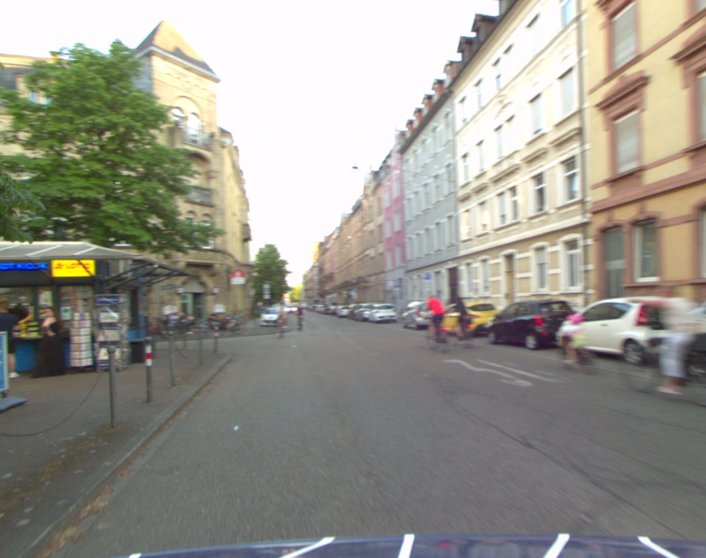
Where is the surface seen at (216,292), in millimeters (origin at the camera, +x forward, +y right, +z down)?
(31802, -8739, 973)

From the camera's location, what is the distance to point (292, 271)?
79942 millimetres

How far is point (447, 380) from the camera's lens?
29.3 feet

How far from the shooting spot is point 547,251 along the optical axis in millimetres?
19714

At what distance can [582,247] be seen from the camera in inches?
667

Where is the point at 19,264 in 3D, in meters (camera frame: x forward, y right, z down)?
(10.40, -6.71, -0.26)

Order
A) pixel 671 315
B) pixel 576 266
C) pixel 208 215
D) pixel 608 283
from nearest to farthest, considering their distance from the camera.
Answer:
pixel 671 315
pixel 608 283
pixel 576 266
pixel 208 215

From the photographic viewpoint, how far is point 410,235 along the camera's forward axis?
42151 millimetres

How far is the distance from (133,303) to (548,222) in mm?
16187

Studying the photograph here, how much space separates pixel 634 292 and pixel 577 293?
293cm

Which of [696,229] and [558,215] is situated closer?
[696,229]

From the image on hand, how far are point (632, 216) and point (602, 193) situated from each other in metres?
1.80

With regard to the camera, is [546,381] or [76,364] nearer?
[546,381]

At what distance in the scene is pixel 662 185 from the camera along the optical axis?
13062 millimetres

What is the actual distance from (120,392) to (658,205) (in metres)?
15.2

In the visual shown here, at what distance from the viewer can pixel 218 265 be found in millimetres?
31573

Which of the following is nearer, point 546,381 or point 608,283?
point 546,381

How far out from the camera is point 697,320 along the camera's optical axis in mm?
5344

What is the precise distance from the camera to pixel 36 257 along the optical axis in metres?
11.0

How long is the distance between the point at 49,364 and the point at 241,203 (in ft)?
110

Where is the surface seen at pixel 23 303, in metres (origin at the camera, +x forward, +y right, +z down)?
(13.36, -8.56, 0.72)

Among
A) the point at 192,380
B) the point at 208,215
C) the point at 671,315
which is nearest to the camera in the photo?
the point at 671,315

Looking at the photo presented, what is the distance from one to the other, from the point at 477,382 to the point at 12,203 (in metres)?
7.34
